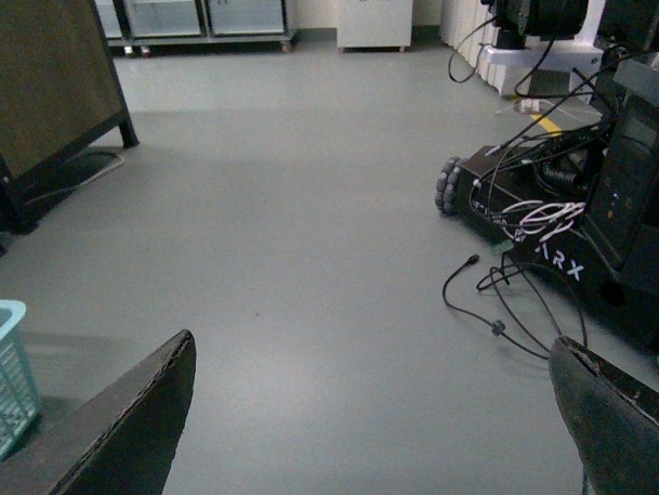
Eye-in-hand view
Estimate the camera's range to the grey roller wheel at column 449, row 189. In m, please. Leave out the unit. 1.078
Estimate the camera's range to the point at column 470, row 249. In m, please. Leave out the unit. 1.035
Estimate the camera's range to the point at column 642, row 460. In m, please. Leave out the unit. 0.072
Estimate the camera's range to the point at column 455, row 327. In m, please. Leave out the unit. 0.813
